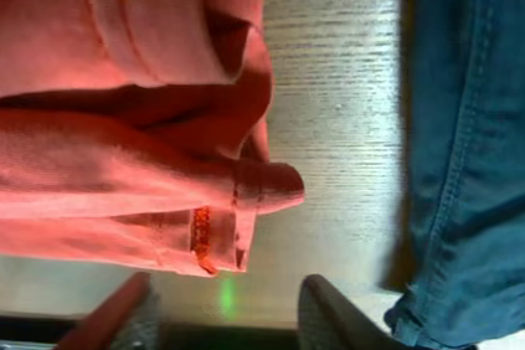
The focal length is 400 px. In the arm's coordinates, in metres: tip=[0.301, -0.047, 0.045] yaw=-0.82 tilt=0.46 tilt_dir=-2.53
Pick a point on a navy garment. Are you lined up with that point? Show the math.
Navy garment: at (518, 67)
Going straight down, the gripper lands at: (231, 207)
Gap right in the picture ≈ 0.054 m
Gap up in the picture ≈ 0.045 m
Picture right, in the arm's axes = (cos(yaw), sin(yaw)) = (cos(-0.82), sin(-0.82)) = (0.682, -0.731)
Picture up, in the arm's axes = (-sin(yaw), cos(yaw)) = (0.731, 0.682)
Move = gap right * picture right + gap up * picture up = 0.054 * (0.682, -0.731) + 0.045 * (0.731, 0.682) = (0.070, -0.009) m
Target = tip + move = (0.301, -0.047) + (0.070, -0.009) = (0.371, -0.056) m
Length of the move = sqrt(0.070^2 + (-0.009)^2) = 0.071 m
Lined up (within 0.02 m)? 0.071 >= 0.02, so no
